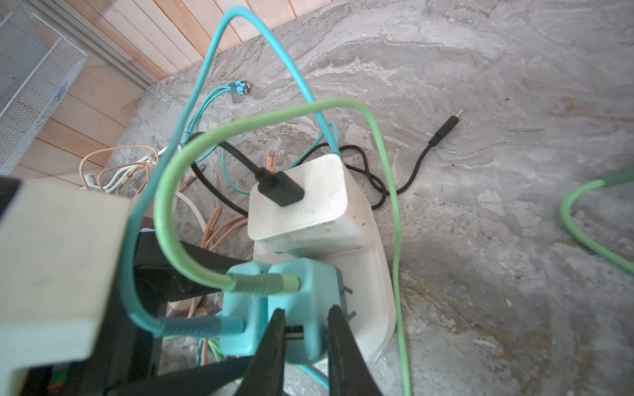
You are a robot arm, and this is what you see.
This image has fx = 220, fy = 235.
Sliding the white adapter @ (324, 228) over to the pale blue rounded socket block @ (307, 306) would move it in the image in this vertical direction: down.
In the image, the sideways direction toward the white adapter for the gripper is right.
